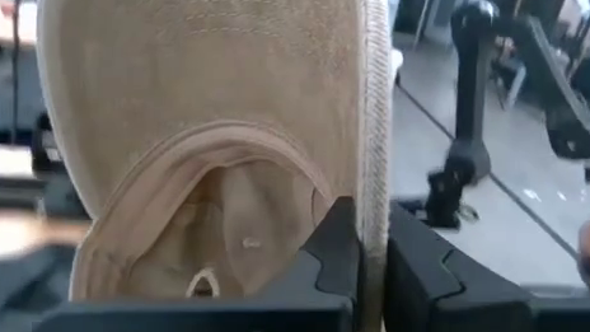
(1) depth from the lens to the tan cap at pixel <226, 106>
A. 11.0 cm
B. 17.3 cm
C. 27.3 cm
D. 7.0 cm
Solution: B. 17.3 cm
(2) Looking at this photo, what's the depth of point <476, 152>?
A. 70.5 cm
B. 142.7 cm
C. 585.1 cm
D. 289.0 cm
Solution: A. 70.5 cm
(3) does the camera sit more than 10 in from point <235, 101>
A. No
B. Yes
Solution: A. No
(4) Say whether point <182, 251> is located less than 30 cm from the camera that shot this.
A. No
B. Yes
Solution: B. Yes
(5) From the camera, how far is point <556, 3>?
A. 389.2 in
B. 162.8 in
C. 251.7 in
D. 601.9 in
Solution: B. 162.8 in
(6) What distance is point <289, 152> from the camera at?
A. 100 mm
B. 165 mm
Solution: B. 165 mm
